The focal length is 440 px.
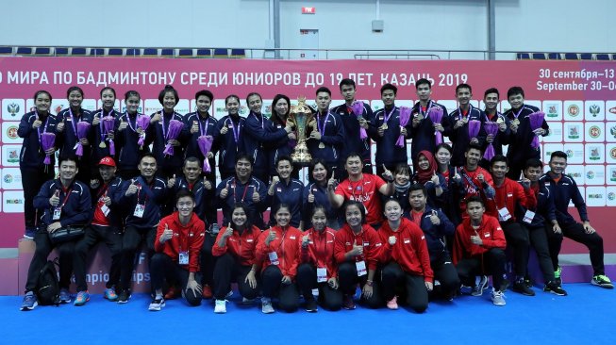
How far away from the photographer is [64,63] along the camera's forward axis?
744cm

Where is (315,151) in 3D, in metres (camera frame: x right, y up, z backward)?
(0.09, 0.27, -5.56)

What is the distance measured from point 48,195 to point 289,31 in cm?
886

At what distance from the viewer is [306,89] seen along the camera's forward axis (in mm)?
7879

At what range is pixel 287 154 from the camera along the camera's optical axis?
5645mm

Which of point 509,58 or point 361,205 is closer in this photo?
point 361,205

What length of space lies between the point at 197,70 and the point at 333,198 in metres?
4.07

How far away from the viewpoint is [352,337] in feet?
12.3

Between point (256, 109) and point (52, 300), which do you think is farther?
point (256, 109)

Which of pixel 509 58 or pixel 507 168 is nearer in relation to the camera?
pixel 507 168

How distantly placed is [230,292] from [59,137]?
2.98 m

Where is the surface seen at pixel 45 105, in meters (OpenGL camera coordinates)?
(-3.27, 0.84, -5.54)

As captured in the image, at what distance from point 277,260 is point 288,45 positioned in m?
9.02

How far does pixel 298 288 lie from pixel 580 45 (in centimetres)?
1267

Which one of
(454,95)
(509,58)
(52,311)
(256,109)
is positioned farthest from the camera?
(509,58)

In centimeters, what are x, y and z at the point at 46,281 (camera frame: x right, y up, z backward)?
(-276, -115, -469)

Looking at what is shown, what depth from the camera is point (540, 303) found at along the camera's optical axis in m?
4.77

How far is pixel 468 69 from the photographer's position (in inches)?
315

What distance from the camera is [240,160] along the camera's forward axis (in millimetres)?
5074

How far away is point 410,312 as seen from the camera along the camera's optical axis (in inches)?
177

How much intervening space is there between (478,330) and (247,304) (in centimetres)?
233

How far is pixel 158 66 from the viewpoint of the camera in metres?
7.61

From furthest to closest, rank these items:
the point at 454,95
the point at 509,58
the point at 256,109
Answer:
the point at 509,58 → the point at 454,95 → the point at 256,109
